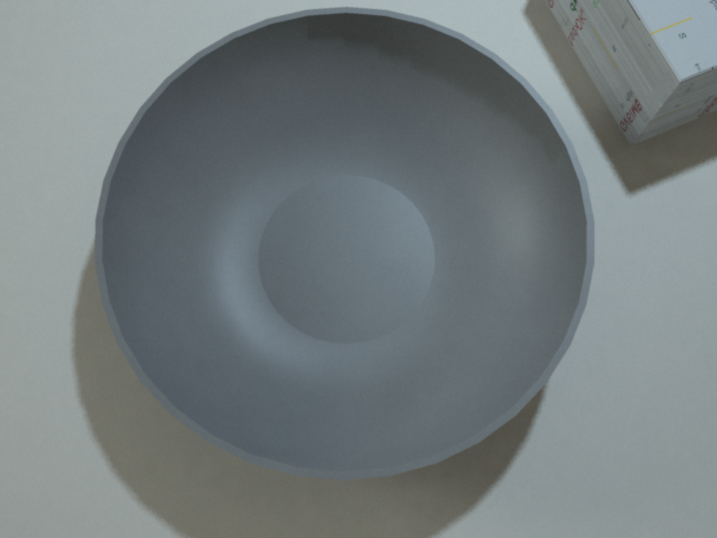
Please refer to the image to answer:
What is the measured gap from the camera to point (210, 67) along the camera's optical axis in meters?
0.326

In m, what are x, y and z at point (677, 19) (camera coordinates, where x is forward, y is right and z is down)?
(0.314, 0.133, -0.104)

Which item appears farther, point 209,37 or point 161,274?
point 209,37

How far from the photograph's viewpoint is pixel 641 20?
1.033ft

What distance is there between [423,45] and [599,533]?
0.220 meters

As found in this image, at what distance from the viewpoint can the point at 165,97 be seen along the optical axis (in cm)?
31.7

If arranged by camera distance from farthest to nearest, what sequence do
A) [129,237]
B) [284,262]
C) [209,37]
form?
[209,37]
[284,262]
[129,237]

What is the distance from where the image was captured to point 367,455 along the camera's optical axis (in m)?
0.287

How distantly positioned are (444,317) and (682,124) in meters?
0.153

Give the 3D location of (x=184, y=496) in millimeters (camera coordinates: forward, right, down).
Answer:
(317, -73, 95)

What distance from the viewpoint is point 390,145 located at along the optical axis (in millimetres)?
355

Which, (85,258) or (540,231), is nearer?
(540,231)

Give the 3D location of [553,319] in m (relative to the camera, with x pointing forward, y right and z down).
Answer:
(0.300, 0.078, 0.020)

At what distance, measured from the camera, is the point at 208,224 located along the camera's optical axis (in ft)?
1.117

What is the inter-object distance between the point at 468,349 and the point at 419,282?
0.127ft

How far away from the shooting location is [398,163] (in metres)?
0.355

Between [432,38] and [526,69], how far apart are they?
70 millimetres

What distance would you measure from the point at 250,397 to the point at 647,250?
0.629 feet

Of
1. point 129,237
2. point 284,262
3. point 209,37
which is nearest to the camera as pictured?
point 129,237

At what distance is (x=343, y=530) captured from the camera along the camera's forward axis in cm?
31.3

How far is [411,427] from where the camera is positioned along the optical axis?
300mm

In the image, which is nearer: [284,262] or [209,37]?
[284,262]

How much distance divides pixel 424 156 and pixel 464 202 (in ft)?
0.094
